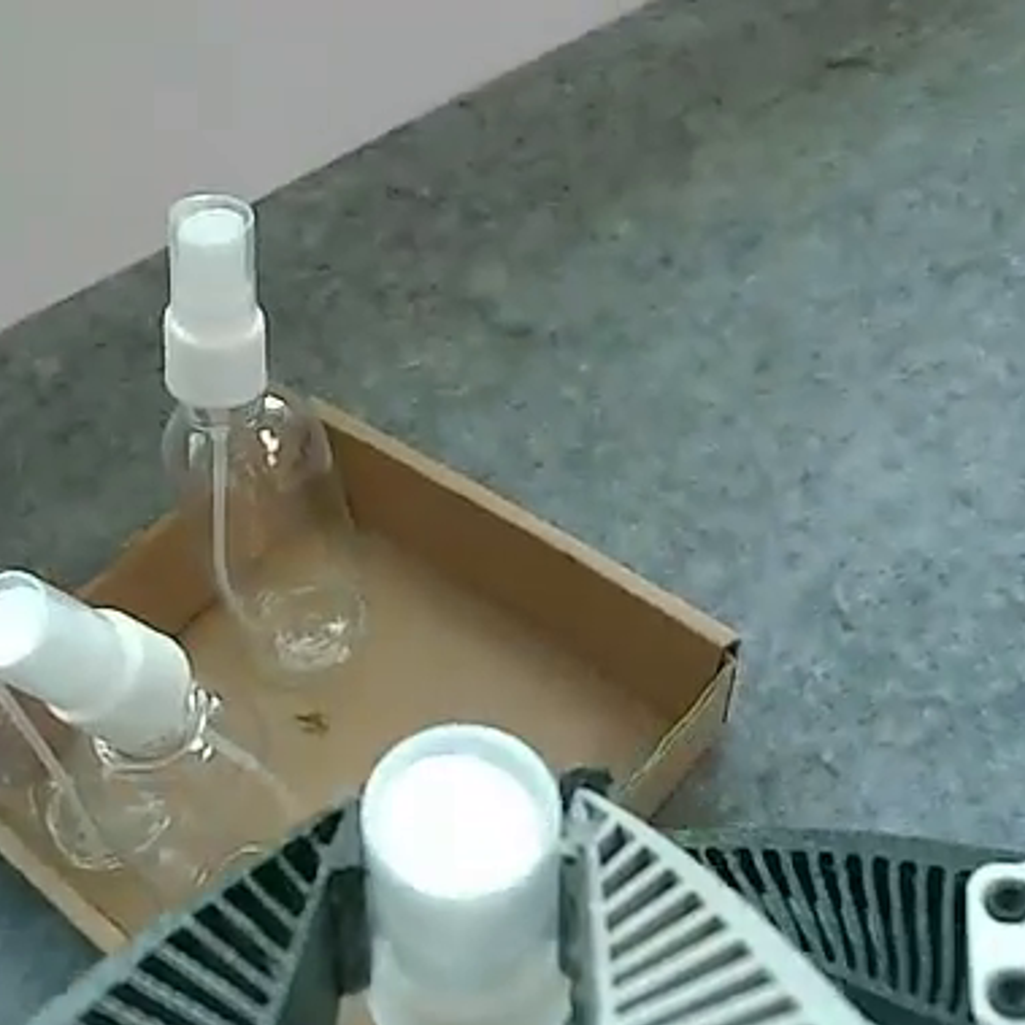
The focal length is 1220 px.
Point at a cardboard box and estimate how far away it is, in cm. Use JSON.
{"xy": [512, 628], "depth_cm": 33.0}
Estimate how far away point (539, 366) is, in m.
0.376
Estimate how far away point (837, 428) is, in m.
0.349
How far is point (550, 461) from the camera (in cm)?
35.8
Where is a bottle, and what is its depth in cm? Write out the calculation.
Position in the image: (247, 458)
Edge pixels: (166, 464), (312, 415)
Span in pixels = sqrt((312 - 166)**2 + (464 - 415)**2) = 154 px
True span ~ 3.9 cm
Distance from the camera = focal length * true span / span in pixels = 1220 * 3.9 / 154 = 30.9 cm
